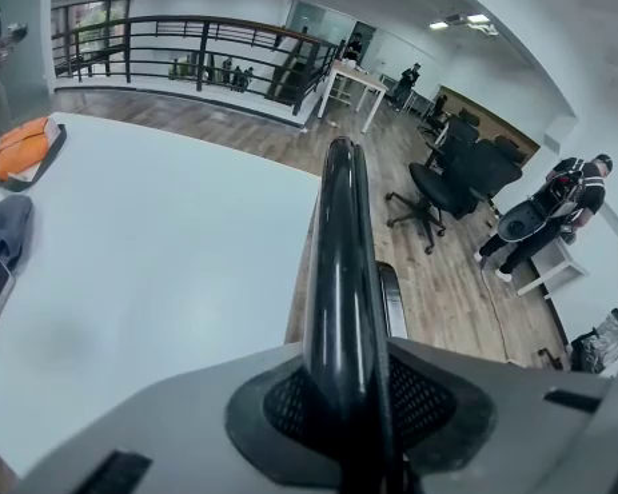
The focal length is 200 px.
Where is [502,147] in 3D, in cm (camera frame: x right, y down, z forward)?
(163.2, -87.6, 112.7)

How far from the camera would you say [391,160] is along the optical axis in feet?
8.13

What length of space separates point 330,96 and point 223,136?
9.919ft

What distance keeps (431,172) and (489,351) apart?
156.6 centimetres

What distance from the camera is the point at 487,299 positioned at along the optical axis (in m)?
1.37

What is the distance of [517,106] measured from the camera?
216.6 centimetres

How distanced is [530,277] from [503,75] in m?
4.73

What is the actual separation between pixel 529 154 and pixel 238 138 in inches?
178.82

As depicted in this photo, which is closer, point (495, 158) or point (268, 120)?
point (495, 158)

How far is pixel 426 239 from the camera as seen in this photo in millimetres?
1643

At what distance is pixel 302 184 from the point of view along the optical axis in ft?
1.31

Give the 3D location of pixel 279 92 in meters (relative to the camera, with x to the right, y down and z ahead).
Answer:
(-0.520, -2.233, 2.549)

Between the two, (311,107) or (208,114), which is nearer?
(208,114)

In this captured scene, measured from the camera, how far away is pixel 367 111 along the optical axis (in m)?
3.85

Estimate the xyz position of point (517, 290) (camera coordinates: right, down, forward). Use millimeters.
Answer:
(2369, 553, 1560)

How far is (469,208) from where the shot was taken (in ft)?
4.04

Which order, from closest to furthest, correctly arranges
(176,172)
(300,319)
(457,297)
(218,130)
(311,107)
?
(176,172), (300,319), (457,297), (218,130), (311,107)

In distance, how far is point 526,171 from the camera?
2071 mm

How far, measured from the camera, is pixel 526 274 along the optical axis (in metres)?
1.83

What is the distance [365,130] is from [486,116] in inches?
134.59

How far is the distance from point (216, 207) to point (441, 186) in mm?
1616

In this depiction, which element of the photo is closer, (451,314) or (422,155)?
(451,314)

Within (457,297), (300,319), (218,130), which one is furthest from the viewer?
(218,130)
